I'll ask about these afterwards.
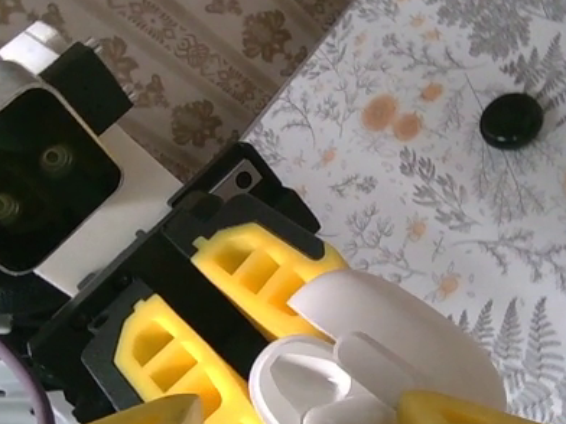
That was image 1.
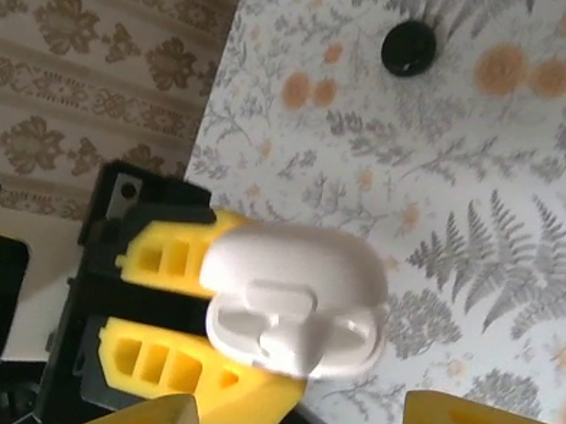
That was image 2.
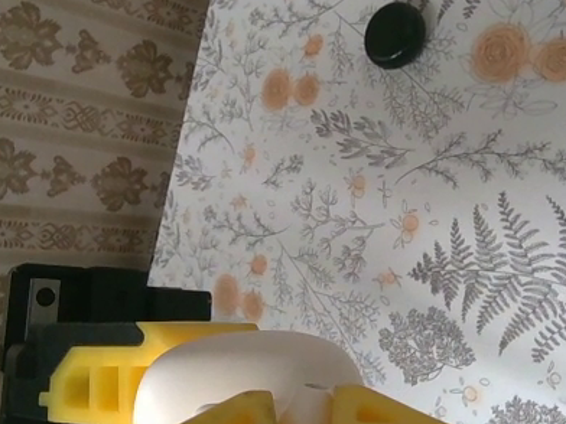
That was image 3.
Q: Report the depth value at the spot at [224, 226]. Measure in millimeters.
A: approx. 566mm
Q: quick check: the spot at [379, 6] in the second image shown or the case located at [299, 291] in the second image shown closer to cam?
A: the case located at [299, 291] in the second image shown
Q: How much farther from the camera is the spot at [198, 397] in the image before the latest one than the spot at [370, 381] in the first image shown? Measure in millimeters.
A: 56mm
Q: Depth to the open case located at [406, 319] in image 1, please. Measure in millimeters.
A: approx. 101mm
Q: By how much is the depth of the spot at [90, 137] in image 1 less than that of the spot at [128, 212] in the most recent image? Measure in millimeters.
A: 561mm
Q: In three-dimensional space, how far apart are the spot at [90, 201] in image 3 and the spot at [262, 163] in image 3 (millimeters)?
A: approx. 255mm
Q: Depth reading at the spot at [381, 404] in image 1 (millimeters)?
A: approx. 96mm
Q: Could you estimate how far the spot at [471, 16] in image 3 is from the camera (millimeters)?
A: approx. 382mm
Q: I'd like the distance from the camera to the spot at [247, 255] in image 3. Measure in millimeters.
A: approx. 537mm
